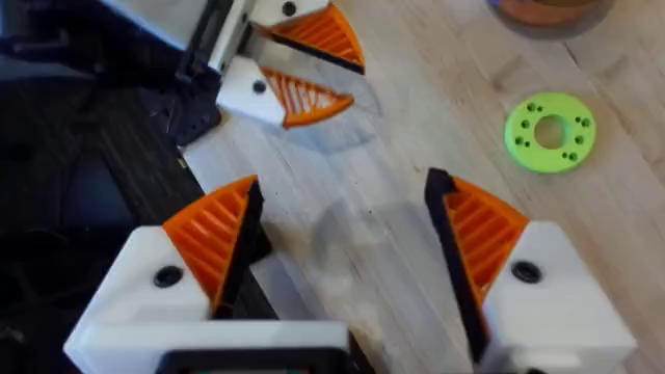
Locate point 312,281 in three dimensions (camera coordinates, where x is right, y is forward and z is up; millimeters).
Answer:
(-30, 463, -121)

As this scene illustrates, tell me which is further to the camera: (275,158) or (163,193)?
(163,193)

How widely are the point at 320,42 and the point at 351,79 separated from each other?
0.19 meters

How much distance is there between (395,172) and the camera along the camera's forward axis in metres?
0.46

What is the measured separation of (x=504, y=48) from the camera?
1.480 feet

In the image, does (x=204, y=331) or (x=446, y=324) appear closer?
(x=204, y=331)

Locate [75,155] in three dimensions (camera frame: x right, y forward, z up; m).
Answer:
(-1.147, 1.667, 0.115)

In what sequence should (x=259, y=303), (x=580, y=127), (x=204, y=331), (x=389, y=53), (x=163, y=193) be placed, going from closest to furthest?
(x=204, y=331)
(x=580, y=127)
(x=389, y=53)
(x=259, y=303)
(x=163, y=193)

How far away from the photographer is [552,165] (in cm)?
41.6

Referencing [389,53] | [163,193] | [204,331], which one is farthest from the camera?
[163,193]

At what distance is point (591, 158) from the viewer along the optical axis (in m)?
0.43

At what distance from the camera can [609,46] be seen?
0.44 meters

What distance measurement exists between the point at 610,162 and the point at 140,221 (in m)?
1.64

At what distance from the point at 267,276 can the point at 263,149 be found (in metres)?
0.16

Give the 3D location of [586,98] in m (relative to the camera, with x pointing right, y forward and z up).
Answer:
(0.286, 0.435, 0.095)

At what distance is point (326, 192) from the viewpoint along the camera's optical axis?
469 millimetres

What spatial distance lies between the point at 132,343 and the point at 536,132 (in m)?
0.44

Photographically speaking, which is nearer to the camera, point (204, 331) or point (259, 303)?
point (204, 331)

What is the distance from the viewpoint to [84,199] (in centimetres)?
164.1

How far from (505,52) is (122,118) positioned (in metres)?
1.65

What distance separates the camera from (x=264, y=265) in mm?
474

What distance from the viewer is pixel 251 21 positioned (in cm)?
28.3

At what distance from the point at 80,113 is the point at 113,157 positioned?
10.19 inches
